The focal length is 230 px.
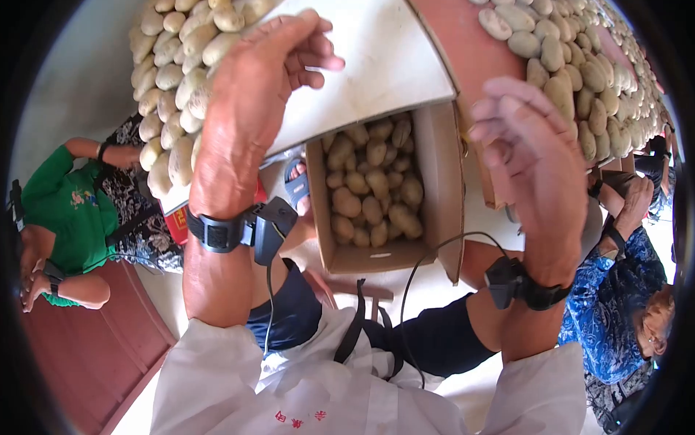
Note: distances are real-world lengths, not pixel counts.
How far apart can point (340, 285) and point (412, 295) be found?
10.73 inches

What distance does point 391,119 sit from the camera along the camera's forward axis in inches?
21.96

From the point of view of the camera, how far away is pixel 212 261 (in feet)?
0.604

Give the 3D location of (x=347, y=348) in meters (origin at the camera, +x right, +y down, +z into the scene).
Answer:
(0.000, 0.245, 0.371)

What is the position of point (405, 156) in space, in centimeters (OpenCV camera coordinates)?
(15.8, -16.7, 58.3)

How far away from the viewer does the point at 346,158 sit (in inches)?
22.51

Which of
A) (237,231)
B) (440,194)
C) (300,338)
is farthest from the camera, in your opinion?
(440,194)

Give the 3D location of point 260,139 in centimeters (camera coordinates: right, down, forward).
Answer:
(-6.7, -6.0, 15.5)

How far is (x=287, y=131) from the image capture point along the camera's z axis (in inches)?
11.96

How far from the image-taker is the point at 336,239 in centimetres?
66.8

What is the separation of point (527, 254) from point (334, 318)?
361 millimetres

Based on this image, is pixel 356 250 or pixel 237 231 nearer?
pixel 237 231

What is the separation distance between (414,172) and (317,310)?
1.448 ft

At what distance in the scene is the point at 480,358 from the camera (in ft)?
1.049

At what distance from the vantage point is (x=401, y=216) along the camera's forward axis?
1.813ft

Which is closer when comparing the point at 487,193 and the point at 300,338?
the point at 487,193

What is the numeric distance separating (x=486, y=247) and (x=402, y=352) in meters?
0.264

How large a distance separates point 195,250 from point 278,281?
17.0 cm

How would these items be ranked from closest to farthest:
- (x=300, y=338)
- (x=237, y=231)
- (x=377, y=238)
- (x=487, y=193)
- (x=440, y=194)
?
(x=237, y=231), (x=487, y=193), (x=300, y=338), (x=440, y=194), (x=377, y=238)

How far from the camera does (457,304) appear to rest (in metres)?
0.388

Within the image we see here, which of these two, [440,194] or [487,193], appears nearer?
[487,193]

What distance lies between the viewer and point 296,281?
1.191 ft

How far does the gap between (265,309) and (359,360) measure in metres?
0.195
